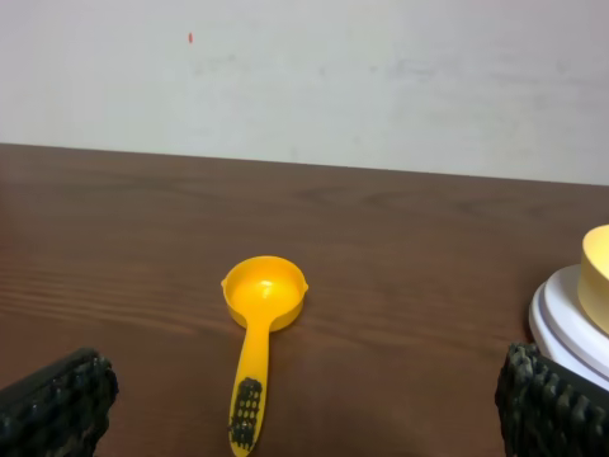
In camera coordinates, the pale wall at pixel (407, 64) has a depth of 53.7 cm.
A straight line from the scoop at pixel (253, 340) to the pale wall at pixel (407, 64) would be 42.0 cm long.
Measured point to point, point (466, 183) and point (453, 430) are 37.8 cm apart.
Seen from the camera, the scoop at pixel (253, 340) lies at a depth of 29.3 cm.
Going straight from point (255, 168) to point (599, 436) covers 54.4 cm.
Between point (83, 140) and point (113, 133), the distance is 5.2 cm.
